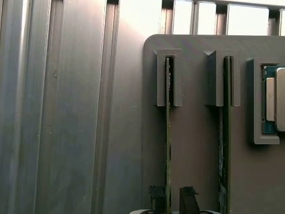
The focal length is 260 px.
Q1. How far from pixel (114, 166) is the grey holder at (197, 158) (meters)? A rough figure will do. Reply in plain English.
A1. The distance separating the grey holder at (197, 158) and pixel (114, 166) is roughly 0.06m.

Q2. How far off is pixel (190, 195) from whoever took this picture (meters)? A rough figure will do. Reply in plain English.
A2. Measured from the camera, pixel (190, 195) is 0.14m away.

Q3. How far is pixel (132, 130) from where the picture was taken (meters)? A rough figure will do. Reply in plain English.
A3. Pixel (132, 130) lies at roughly 0.19m from the camera.

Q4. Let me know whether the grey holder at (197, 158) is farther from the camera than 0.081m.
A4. Yes

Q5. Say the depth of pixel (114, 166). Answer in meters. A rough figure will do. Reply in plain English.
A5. Seen from the camera, pixel (114, 166) lies at a depth of 0.19m.

